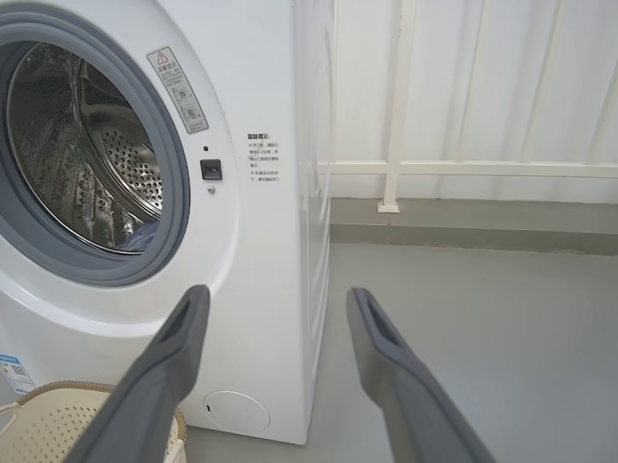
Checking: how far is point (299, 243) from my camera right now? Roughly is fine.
36cm
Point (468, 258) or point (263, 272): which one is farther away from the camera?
point (468, 258)
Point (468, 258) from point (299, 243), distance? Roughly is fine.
88cm
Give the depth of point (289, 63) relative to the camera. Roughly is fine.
29cm
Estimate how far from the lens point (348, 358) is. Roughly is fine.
71cm
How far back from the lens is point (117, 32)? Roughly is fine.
30cm
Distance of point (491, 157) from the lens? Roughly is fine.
115cm
